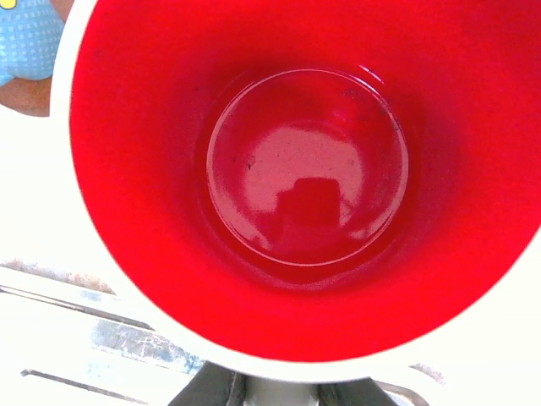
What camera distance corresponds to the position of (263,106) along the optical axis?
12.7 cm

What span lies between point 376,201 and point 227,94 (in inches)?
2.63

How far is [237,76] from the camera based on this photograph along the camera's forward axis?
114 millimetres

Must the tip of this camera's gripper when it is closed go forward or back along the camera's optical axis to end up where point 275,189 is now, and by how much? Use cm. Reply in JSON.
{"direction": "forward", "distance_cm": 3.3}

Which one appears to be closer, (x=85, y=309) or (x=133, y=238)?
(x=133, y=238)

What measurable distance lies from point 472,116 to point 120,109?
77mm

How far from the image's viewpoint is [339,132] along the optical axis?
4.98 inches

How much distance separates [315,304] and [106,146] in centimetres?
5.9

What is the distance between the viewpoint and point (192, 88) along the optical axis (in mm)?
95

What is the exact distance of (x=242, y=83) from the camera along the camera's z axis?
121 mm

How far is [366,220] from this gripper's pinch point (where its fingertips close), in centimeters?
5.1

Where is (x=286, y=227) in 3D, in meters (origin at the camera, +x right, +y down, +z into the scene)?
(0.005, 0.009, 0.126)

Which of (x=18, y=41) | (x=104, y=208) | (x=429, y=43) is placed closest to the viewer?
(x=104, y=208)

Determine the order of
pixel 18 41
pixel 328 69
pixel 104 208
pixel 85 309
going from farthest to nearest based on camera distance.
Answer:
pixel 85 309 → pixel 18 41 → pixel 328 69 → pixel 104 208

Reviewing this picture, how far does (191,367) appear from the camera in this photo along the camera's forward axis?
0.22 metres

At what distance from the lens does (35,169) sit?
0.24 metres

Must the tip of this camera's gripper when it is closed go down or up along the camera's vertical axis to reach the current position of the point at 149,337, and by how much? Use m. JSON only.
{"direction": "down", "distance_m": 0.055}

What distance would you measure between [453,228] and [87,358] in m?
0.24

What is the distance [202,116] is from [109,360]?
0.20m

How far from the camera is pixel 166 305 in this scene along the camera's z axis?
54 mm

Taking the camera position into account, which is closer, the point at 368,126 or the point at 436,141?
the point at 436,141

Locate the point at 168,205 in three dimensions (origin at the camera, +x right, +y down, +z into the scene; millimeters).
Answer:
(-27, 1, 84)

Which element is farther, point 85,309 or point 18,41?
point 85,309

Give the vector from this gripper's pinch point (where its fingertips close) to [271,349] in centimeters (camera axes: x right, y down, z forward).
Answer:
(-0.2, -1.1, -4.1)

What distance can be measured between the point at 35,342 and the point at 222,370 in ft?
0.78

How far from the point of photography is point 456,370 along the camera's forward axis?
0.674 ft

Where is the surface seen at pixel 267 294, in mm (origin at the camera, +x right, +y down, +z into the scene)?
(-2, 24, 86)
